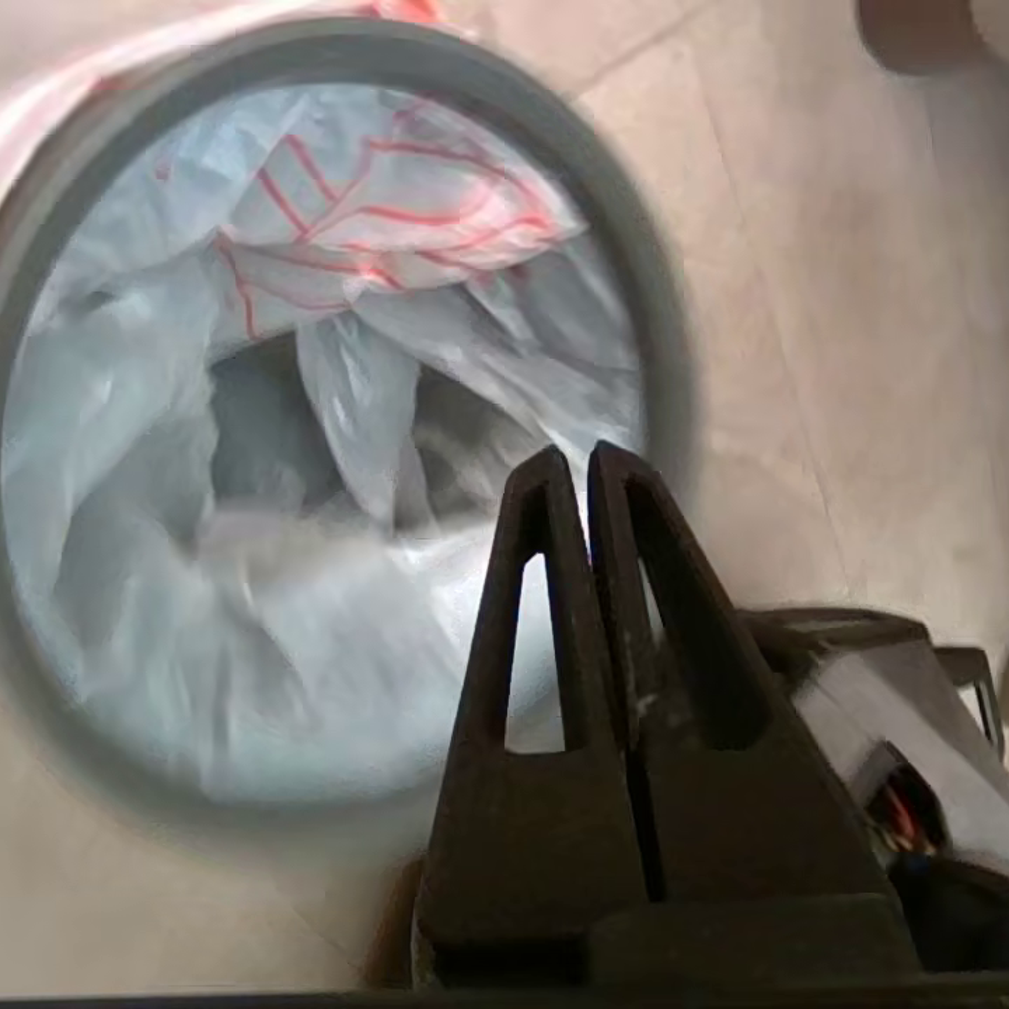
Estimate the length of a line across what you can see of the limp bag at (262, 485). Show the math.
Real span ≈ 20.5 cm
Endpoints: (106, 730), (487, 134)
Apparent span = √((487 - 106)² + (730 - 134)²) = 707 px
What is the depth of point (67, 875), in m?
0.516
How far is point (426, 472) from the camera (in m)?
0.389
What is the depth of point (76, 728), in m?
0.228
